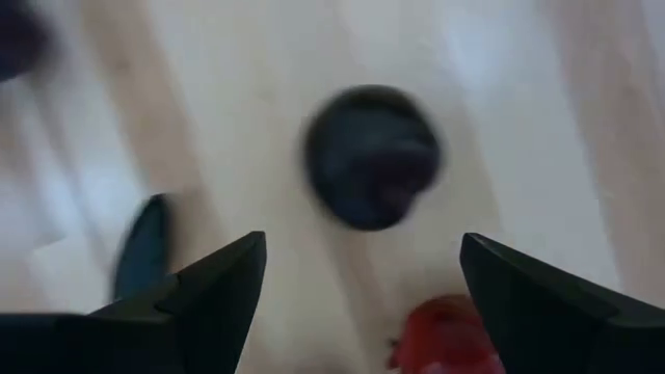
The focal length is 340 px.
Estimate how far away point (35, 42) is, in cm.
17.3
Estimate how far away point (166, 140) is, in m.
0.18
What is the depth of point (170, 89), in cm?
17.5
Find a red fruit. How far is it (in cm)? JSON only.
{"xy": [447, 332], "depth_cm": 13.7}
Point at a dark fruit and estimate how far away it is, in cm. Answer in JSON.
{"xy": [375, 156], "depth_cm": 12.3}
